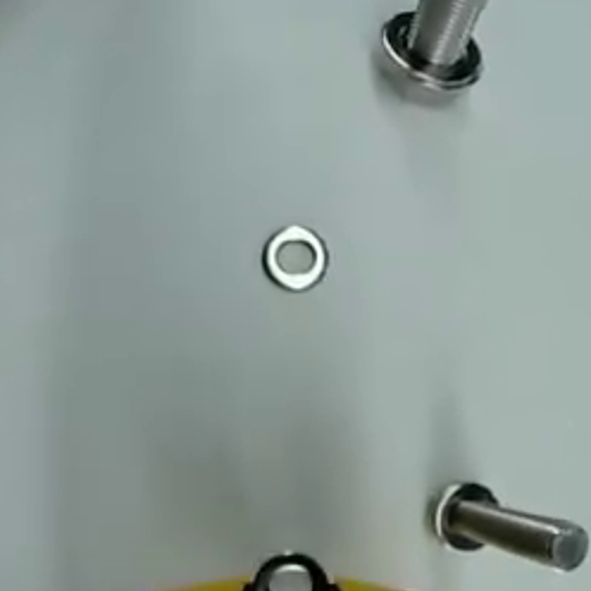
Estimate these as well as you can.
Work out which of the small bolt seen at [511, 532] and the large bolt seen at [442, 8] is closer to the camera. small bolt
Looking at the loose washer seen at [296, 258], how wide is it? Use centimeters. 1.9
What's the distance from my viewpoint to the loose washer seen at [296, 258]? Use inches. 5.7
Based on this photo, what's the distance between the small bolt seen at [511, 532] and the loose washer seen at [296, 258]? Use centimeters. 9.4
